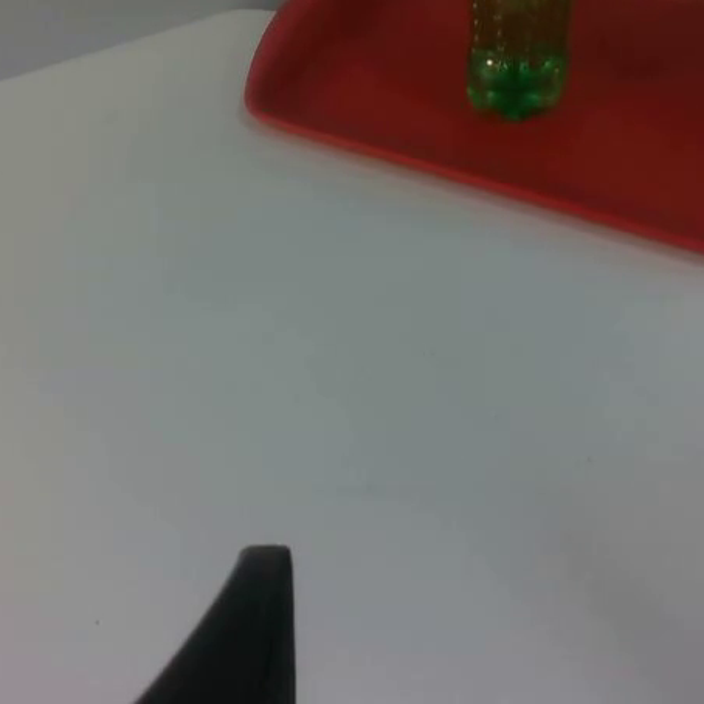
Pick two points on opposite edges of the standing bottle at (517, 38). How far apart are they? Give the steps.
Physical size ≈ 5.7 cm
Edges: (471, 38), (566, 40)
Size in pixels = √((566 − 471)² + (40 − 38)²) = 95 px
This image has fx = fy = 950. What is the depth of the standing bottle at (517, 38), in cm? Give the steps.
Depth = focal length × physical size / size in pixels = 950 × 5.7 / 95 = 57.0 cm
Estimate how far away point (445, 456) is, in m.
0.464
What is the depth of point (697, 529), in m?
0.426
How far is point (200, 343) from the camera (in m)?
0.529
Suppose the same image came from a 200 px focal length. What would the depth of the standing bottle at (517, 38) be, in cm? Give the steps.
Depth = focal length × physical size / size in pixels = 200 × 5.7 / 95 = 12.0 cm
